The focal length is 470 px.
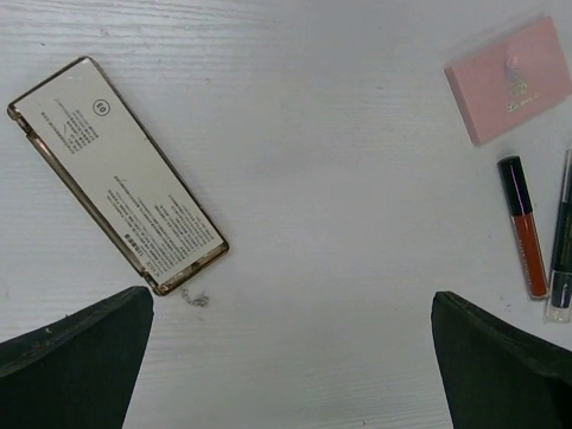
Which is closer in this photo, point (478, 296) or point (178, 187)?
point (178, 187)

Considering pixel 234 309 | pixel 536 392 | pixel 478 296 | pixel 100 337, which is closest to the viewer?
pixel 536 392

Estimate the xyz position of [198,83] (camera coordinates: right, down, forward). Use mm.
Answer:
(-49, -73, 268)

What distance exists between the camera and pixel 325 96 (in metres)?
0.280

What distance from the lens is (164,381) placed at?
286mm

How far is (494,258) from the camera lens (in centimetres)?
31.1

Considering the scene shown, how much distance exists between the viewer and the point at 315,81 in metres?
0.277

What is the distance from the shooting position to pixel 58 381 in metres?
0.097

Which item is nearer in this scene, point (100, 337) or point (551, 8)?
point (100, 337)

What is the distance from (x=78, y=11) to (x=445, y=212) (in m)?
0.243

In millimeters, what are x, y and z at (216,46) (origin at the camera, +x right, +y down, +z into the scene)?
(-38, -93, 267)

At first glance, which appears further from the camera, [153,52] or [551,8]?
[551,8]

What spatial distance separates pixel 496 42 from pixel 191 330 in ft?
0.846

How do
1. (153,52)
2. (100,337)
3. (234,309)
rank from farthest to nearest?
(234,309), (153,52), (100,337)

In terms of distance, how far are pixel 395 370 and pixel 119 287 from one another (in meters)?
0.188

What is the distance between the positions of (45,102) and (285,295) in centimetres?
17.0

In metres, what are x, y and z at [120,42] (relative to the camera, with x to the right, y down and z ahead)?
(-0.089, -0.093, 0.259)

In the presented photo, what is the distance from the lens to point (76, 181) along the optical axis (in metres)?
0.254

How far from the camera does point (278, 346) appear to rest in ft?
0.965

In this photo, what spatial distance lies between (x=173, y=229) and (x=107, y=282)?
2.06 inches

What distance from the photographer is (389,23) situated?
280mm

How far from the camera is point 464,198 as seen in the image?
0.302 metres

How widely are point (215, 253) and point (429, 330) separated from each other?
15.5cm
